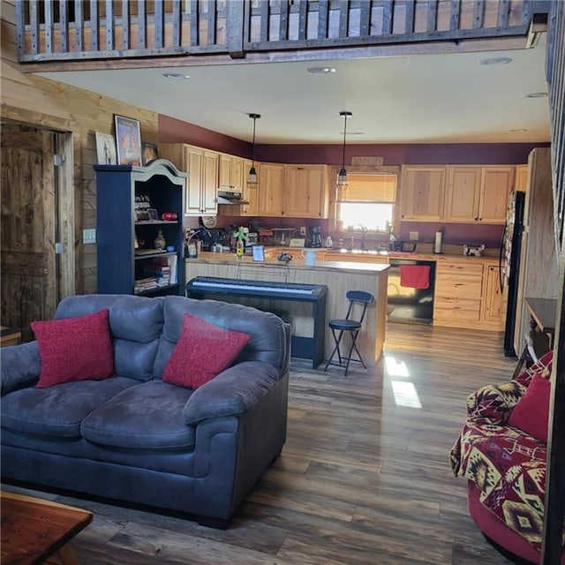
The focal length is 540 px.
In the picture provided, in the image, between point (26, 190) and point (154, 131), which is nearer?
point (26, 190)

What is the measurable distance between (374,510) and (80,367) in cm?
182

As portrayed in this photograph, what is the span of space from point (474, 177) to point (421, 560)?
6211mm

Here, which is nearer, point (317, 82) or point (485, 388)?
point (485, 388)

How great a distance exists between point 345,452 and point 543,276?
295 centimetres

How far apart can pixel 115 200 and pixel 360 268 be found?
7.94ft

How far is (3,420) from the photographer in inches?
109

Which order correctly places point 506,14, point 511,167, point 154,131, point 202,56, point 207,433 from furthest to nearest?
point 511,167 → point 154,131 → point 202,56 → point 506,14 → point 207,433

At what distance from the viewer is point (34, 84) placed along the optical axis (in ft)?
14.3

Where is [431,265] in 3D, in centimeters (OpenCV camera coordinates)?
(203, -23, 739)

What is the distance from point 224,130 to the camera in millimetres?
7316

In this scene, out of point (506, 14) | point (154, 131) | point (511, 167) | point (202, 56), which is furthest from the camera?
point (511, 167)

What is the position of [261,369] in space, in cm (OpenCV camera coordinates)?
(-11, 48, 300)

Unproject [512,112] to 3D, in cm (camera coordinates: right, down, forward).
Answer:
(228, -168, 537)

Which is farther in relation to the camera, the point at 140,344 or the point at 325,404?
the point at 325,404

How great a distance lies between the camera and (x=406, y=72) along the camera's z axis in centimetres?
392

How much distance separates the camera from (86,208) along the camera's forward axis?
503 cm

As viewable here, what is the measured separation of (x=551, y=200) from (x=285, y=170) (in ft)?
14.0

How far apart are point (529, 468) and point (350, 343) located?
3.18 meters

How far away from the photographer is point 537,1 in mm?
3010

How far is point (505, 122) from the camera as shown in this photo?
19.5 feet

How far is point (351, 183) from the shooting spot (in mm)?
8492

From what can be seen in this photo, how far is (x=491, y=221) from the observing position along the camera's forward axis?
24.8ft
